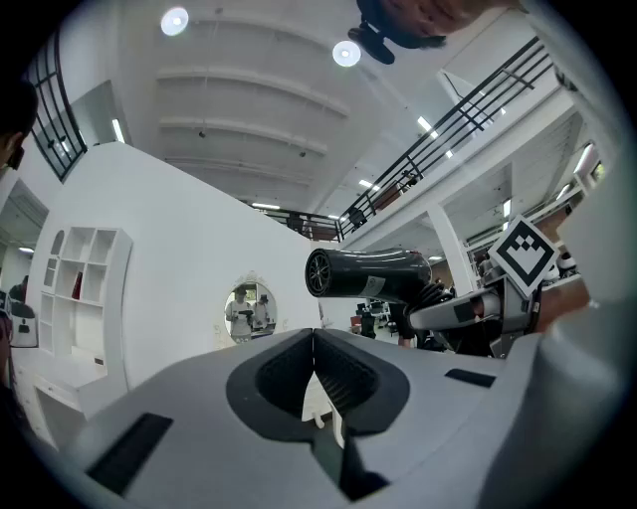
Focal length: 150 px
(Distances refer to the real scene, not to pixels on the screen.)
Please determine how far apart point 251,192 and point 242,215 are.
approximately 4.86 metres
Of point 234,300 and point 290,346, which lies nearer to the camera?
point 290,346
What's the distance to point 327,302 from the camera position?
approximately 4.73 metres
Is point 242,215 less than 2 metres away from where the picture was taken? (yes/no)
yes
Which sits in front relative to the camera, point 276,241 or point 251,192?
point 276,241
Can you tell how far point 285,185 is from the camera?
approximately 5.55 metres
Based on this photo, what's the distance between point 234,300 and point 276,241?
approximately 0.72 metres
